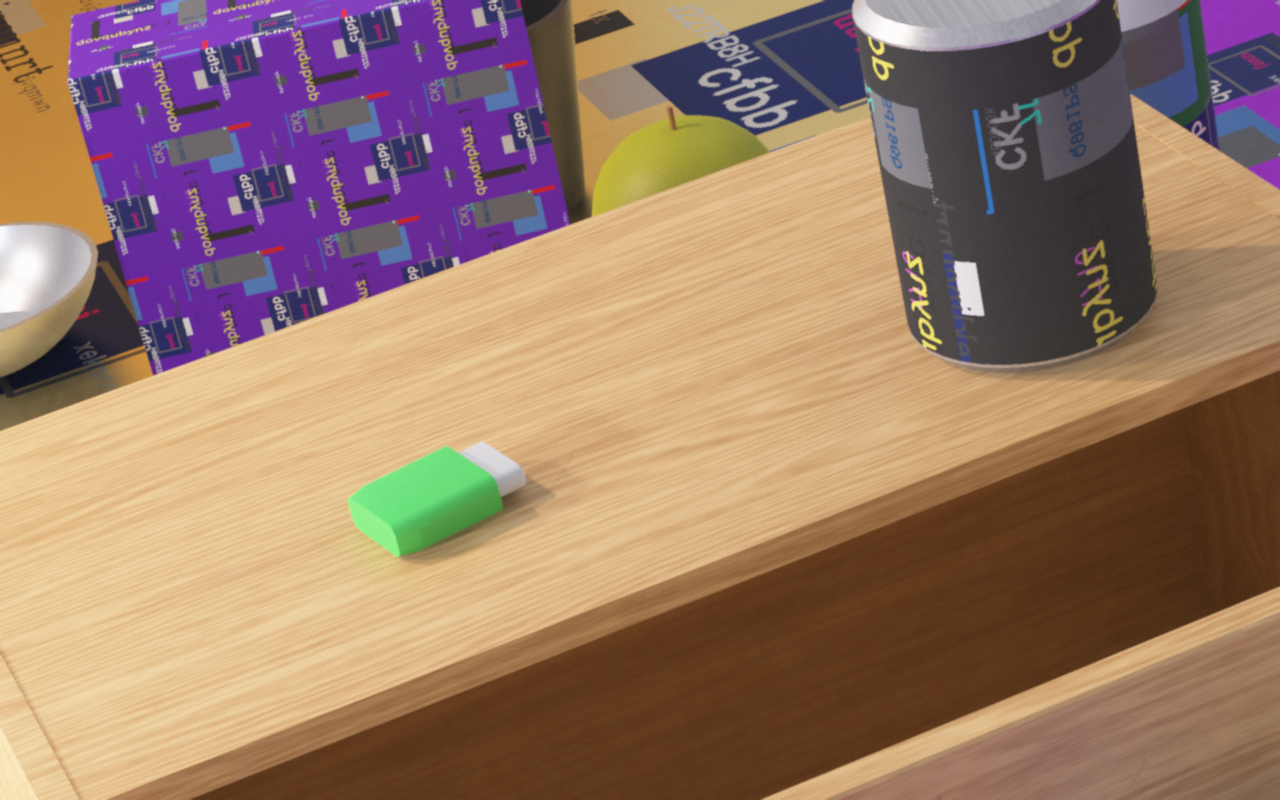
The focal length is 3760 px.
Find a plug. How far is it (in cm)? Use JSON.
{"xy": [434, 497], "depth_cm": 106.2}
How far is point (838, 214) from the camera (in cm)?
119.5
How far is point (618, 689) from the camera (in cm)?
117.5
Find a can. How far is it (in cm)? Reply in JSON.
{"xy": [1009, 176], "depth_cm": 104.9}
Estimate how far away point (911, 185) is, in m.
1.065
